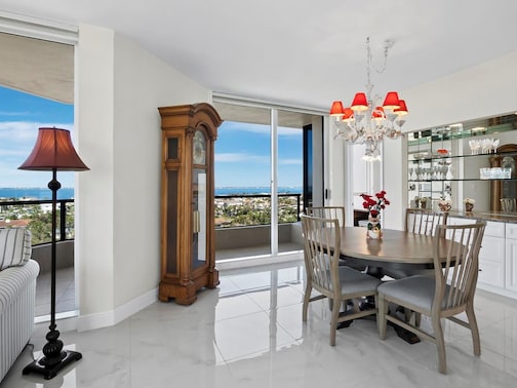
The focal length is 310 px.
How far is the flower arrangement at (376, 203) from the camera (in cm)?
282.4
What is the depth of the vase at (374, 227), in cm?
282.4
